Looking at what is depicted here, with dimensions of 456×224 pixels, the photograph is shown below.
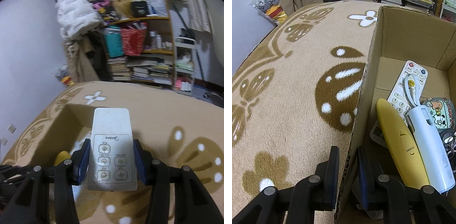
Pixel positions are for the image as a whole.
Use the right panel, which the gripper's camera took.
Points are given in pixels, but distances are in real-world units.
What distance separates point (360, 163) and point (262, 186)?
19.4cm

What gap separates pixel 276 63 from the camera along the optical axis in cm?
29.9

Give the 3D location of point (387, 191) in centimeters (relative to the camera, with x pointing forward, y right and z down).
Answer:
(6.6, 2.3, 4.2)

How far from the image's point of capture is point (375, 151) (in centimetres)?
18.8

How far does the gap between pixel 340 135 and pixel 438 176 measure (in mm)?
140

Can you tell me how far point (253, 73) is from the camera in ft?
1.017

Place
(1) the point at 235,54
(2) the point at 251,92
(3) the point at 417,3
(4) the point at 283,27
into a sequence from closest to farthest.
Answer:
1. (2) the point at 251,92
2. (4) the point at 283,27
3. (3) the point at 417,3
4. (1) the point at 235,54

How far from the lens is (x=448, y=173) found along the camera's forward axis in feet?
0.387

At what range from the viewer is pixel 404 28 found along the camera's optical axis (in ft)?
0.582

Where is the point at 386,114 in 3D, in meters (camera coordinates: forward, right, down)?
(0.156, 0.046, 0.003)

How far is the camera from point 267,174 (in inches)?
7.75

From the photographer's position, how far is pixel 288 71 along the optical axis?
0.909 feet

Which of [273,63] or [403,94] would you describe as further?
[273,63]

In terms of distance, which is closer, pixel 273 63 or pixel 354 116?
pixel 354 116

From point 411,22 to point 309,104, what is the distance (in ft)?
0.662

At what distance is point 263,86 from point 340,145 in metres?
0.209

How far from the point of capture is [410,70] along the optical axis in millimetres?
208
